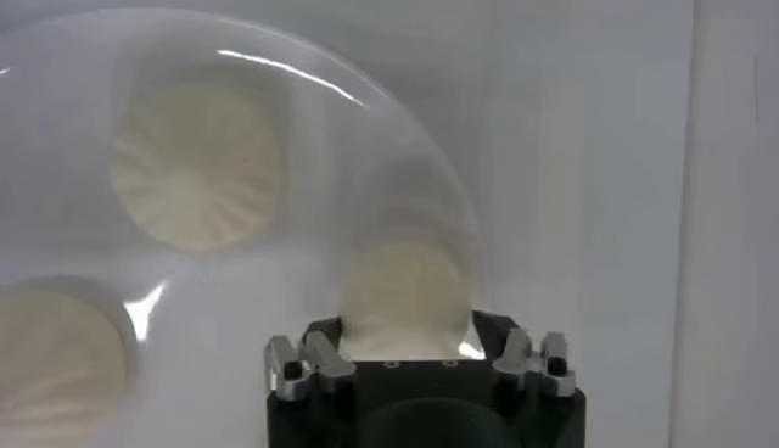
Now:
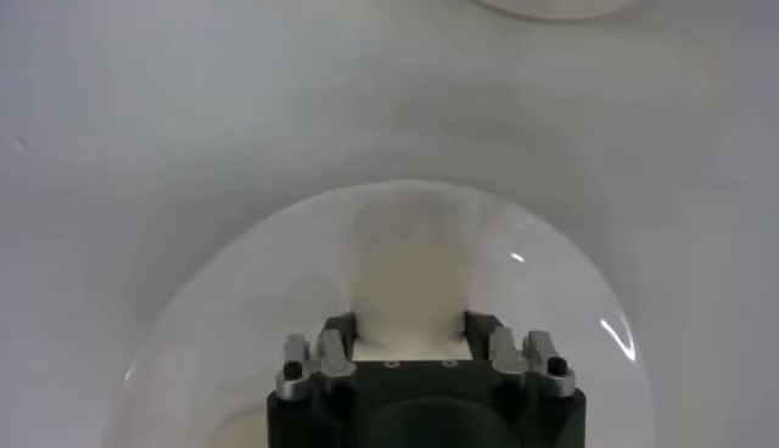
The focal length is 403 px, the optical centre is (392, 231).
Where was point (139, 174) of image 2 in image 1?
out of view
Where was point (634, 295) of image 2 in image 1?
[476, 170]
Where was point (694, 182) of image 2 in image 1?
[540, 51]
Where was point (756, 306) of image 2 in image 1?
[603, 184]
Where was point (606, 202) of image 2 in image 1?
[442, 67]
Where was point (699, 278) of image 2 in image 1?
[546, 154]
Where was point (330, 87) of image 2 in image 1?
out of view
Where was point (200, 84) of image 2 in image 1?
out of view
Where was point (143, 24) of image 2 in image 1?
out of view
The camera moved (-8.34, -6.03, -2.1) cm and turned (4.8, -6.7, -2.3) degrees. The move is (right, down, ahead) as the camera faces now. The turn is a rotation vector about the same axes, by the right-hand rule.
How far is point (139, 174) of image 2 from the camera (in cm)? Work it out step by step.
Same point in image 1: out of view, so can't triangulate
Estimated depth ≈ 21.8 cm
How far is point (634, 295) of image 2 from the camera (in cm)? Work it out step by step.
Same point in image 1: (476, 170)
Lens distortion: small
Corrected for the turn = (476, 170) rotated by (-4.8, 6.7, 2.3) degrees = (527, 207)
Disparity in x = 527 − 634 = -107 px
Pixels from centre = 527 − 392 = 135 px
Depth = (focal length × move right − pixels from centre × move ahead) ÷ disparity = (403 × (-8.34) − 135 × (-2.1)) ÷ (-107) = (-3361.02 − (-283.5)) ÷ (-107) = -3077.52 ÷ (-107) = 28.8 cm
